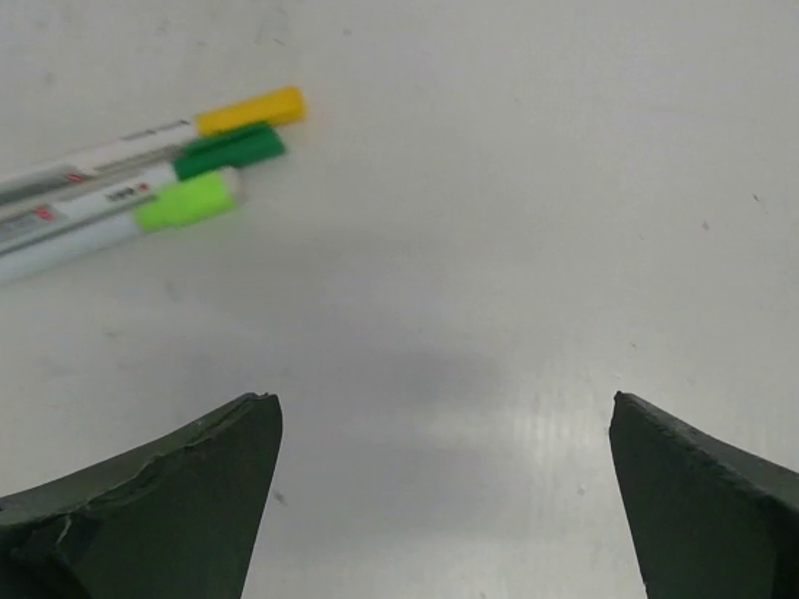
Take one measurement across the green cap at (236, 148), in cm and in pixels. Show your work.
Physical size ≈ 4.1 cm
Edges: (174, 166), (279, 136)
Apparent size = sqrt((279 - 174)^2 + (166 - 136)^2) = 109 px
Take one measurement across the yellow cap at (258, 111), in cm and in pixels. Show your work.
Physical size ≈ 4.2 cm
Edges: (197, 127), (302, 101)
Apparent size = sqrt((302 - 197)^2 + (127 - 101)^2) = 108 px
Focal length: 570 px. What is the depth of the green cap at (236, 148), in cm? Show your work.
Distance from the camera = focal length * physical size / apparent size = 570 * 4.1 / 109 = 21.4 cm
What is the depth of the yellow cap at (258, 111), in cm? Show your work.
Distance from the camera = focal length * physical size / apparent size = 570 * 4.2 / 108 = 22.2 cm
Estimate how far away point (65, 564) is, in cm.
6.8
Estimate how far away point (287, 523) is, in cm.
21.9
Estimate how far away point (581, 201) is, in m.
0.237
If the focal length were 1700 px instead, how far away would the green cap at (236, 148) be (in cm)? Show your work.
Distance from the camera = focal length * physical size / apparent size = 1700 * 4.1 / 109 = 63.9 cm
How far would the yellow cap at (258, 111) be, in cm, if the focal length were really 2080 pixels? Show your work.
Distance from the camera = focal length * physical size / apparent size = 2080 * 4.2 / 108 = 80.9 cm
